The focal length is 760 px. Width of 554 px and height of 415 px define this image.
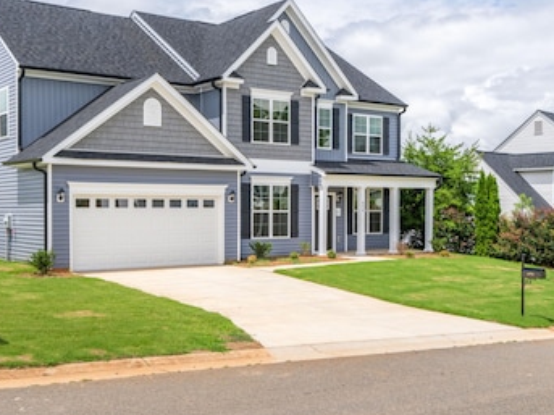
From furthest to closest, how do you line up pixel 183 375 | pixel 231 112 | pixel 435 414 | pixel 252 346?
pixel 231 112 > pixel 252 346 > pixel 183 375 > pixel 435 414

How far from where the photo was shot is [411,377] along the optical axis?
10547 mm

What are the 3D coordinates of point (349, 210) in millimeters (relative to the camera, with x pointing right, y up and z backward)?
(2958, -112, -31916)

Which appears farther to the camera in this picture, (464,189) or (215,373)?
(464,189)

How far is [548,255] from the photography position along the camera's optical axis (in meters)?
32.7

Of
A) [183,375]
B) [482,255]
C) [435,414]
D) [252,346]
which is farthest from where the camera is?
[482,255]

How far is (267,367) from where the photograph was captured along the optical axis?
429 inches

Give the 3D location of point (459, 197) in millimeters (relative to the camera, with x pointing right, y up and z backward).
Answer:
(8354, 483, -36155)

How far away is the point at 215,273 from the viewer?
74.2 ft

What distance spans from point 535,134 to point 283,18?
1035 inches

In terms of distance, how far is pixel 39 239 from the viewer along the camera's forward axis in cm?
2183

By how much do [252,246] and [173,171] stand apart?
4369mm

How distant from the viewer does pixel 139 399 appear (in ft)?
28.2

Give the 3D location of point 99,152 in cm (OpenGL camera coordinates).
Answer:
(-525, 162, -2220)

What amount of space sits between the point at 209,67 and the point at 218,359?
711 inches

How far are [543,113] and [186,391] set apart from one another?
147 feet

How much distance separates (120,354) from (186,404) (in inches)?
99.0

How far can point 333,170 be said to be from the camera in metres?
29.1

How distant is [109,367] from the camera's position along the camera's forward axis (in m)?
10.2

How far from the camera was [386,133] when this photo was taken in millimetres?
33772

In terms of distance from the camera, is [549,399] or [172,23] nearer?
[549,399]

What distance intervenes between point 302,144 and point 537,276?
44.0 feet

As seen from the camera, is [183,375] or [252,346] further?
[252,346]
